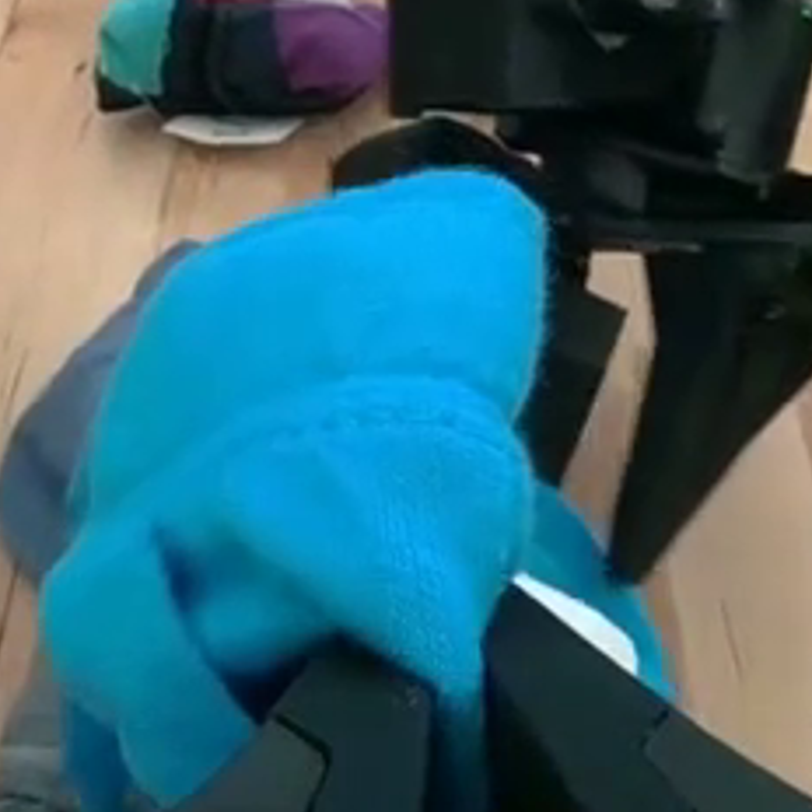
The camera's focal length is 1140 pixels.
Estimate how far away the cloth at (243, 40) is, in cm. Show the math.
Real span ≈ 4.3 cm
Edge pixels: (240, 113), (245, 1)
Apparent span = √((245 - 240)² + (113 - 1)²) = 112 px
Depth = focal length · real span / apparent span = 1140 · 4.3 / 112 = 43.8 cm
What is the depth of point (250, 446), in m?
0.10
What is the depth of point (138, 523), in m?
0.10
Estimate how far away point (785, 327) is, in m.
0.26
